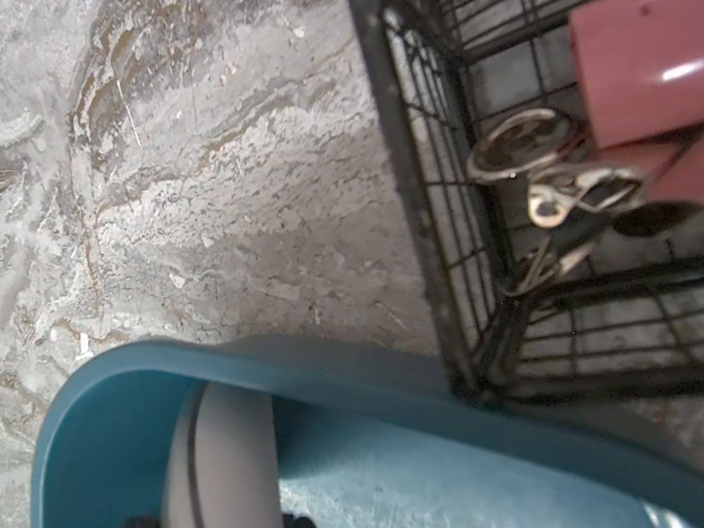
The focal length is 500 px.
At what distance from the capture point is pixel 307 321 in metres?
0.161

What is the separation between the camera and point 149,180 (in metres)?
0.175

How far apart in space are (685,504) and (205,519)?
62mm

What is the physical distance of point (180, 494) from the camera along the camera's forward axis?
0.075 m

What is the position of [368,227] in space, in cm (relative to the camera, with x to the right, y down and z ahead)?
(0.3, -1.0, 15.2)

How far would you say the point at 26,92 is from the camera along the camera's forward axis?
0.191m

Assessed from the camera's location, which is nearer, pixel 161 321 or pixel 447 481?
pixel 447 481

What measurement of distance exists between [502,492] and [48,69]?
0.701ft

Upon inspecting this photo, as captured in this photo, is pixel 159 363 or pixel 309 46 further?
pixel 309 46

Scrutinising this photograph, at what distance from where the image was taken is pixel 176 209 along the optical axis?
172 mm

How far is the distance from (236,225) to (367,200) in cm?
4.5

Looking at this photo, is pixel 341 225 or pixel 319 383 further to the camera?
pixel 341 225

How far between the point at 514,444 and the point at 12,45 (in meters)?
0.234

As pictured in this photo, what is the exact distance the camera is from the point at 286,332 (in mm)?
163

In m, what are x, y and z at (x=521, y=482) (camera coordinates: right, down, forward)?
(0.039, 0.050, 0.140)

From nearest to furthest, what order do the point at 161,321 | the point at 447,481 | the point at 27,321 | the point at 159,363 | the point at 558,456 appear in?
the point at 558,456 → the point at 159,363 → the point at 447,481 → the point at 161,321 → the point at 27,321

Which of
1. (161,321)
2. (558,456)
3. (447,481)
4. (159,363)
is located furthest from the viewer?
(161,321)

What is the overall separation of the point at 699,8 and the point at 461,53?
49mm

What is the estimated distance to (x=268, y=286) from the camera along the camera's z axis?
6.45 inches

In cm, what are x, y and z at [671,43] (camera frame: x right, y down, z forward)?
(4.9, -3.3, 9.6)

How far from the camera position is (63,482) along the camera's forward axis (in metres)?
0.120

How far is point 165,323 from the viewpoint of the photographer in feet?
0.585

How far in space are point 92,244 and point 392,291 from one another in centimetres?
12.3
